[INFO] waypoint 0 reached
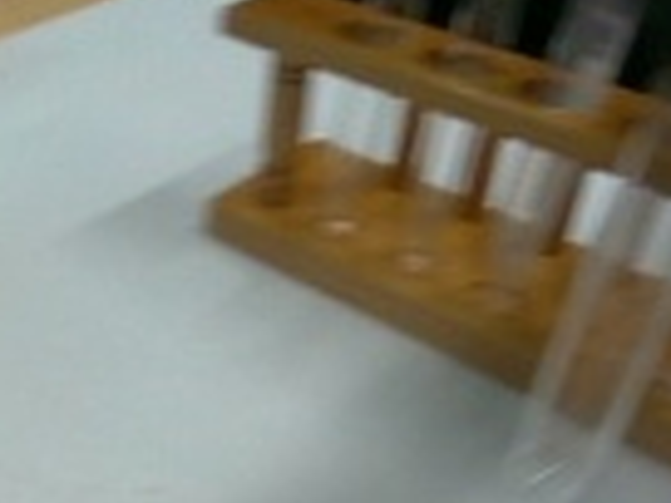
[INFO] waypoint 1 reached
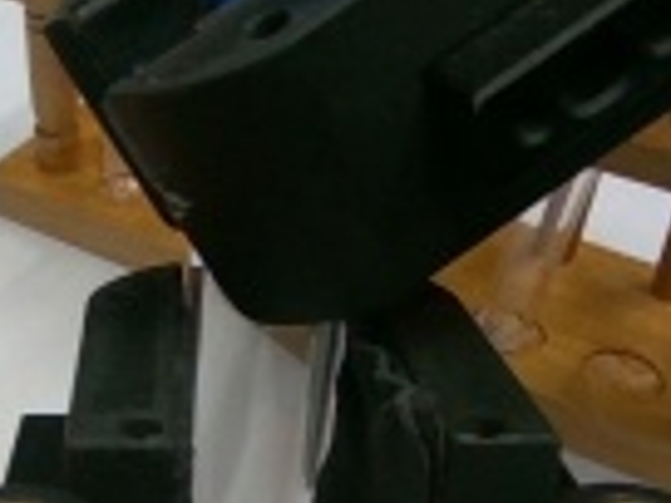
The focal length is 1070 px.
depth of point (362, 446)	8.7cm
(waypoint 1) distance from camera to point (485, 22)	7.3cm
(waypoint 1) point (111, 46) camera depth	8.5cm
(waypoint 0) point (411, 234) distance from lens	37.6cm
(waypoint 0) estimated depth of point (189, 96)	48.0cm
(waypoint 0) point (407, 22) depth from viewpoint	33.1cm
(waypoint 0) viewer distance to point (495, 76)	31.7cm
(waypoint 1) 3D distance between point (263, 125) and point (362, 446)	3.0cm
